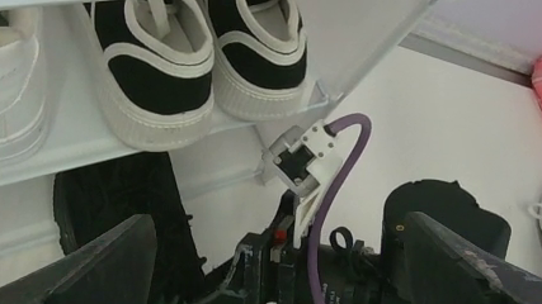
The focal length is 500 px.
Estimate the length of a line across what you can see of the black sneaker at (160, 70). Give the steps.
Real size ≈ 8.1 cm
Edge pixels: (95, 82), (213, 62)
Apparent size = √((213 - 95)² + (82 - 62)²) = 120 px
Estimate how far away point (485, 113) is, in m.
0.77
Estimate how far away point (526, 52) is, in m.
0.84
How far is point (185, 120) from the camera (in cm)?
33.1
